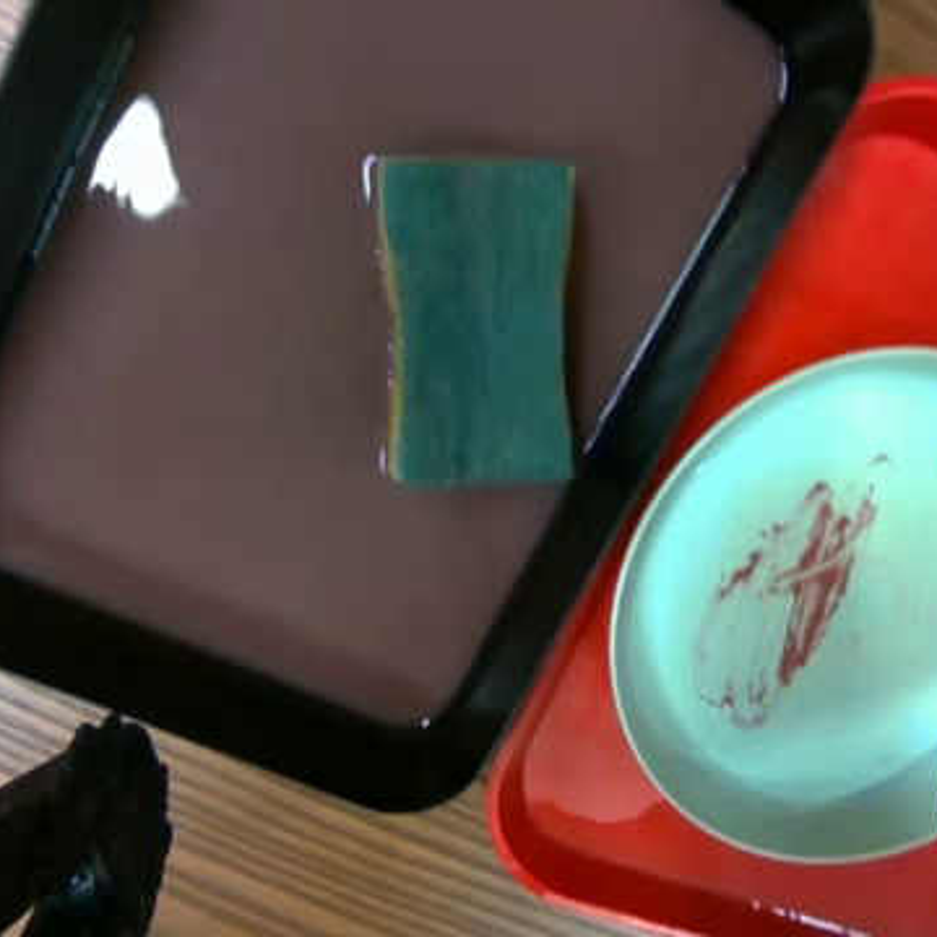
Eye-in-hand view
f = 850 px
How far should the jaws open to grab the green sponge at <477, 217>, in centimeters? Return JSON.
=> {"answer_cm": 4.6}
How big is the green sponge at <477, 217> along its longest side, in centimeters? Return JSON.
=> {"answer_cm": 8.8}
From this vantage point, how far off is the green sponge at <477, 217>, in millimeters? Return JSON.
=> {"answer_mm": 228}
